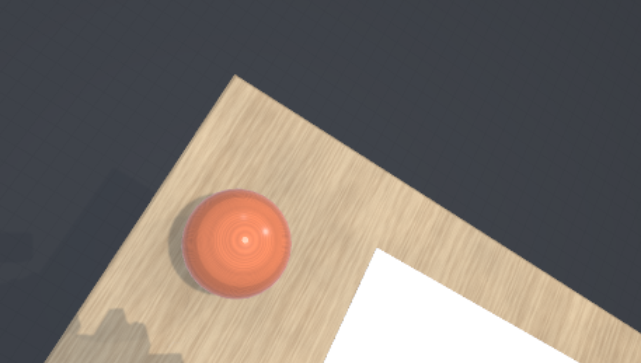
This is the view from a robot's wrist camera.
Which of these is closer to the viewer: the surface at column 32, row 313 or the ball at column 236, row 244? I'd say the ball at column 236, row 244.
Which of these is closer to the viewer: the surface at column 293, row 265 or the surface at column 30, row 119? I'd say the surface at column 293, row 265.
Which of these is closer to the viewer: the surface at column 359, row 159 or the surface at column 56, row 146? I'd say the surface at column 359, row 159.
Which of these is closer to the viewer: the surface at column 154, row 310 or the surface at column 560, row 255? I'd say the surface at column 154, row 310.
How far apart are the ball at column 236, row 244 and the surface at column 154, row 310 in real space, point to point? 0.088 m
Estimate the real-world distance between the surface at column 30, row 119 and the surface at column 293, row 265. Approximately 1.043 m.
